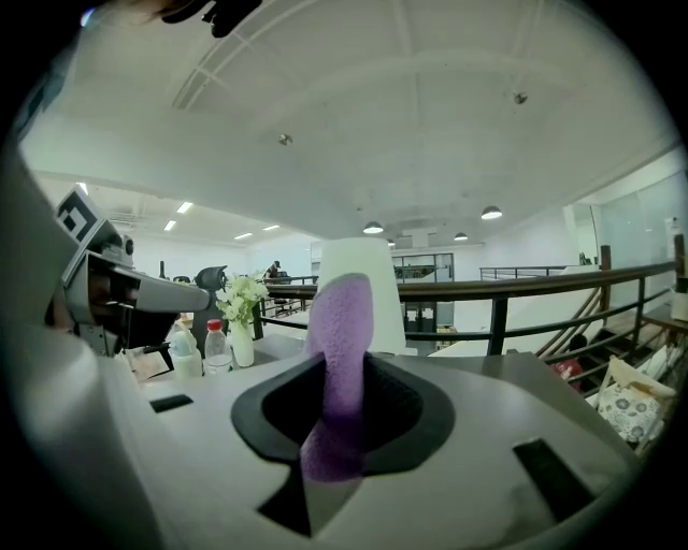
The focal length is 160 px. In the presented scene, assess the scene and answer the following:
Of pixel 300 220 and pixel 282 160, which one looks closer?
pixel 282 160

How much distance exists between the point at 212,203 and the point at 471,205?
669.4cm

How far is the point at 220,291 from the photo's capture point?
17.24 inches

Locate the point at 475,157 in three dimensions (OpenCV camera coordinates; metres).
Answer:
(2.767, -2.453, 2.460)

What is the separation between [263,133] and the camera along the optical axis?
80.31 inches

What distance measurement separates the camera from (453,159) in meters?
2.70

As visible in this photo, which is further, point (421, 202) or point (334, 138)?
point (421, 202)

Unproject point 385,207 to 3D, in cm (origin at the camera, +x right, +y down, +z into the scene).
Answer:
(128.1, -209.2, 498.2)

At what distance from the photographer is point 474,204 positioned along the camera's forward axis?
420.4 cm

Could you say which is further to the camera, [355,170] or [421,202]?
[421,202]

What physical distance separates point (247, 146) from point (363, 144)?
203.9 cm

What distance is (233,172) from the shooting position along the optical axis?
2.03 meters

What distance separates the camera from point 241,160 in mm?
2048

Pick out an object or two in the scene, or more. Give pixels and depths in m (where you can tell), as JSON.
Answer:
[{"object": "purple cloth", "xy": [338, 353]}, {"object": "lamp", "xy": [385, 312], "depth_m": 0.218}]

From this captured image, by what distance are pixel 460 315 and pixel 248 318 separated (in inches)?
323.36

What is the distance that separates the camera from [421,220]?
581.1cm

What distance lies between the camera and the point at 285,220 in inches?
129.44

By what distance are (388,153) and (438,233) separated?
443.0cm
